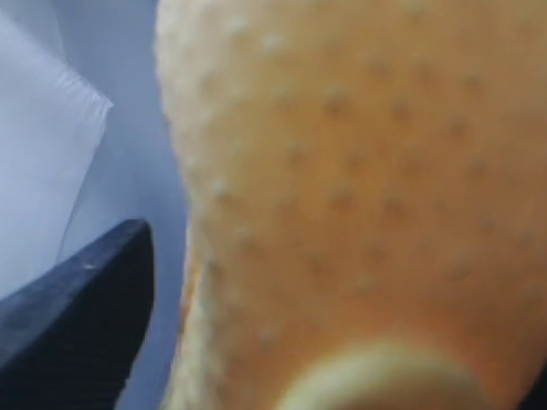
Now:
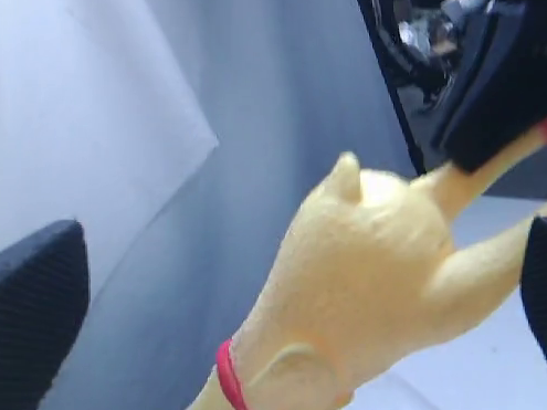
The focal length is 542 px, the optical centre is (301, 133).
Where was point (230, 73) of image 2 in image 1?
[98, 24]
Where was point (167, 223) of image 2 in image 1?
[95, 210]
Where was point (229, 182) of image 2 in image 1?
[148, 143]
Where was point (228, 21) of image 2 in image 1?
out of view
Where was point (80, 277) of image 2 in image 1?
on the gripper
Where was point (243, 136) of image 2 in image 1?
[144, 88]
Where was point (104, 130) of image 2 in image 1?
out of view
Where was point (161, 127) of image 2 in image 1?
[41, 110]
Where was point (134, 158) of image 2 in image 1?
[23, 155]
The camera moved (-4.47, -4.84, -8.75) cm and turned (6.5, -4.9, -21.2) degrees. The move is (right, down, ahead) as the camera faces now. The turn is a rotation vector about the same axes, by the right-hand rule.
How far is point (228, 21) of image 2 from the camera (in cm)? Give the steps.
In image 1: out of view, so can't triangulate
Depth by eye ~ 89.4 cm
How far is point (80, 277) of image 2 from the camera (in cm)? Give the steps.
In image 1: it moves with the camera, so can't triangulate
Depth by eye ~ 10.7 cm
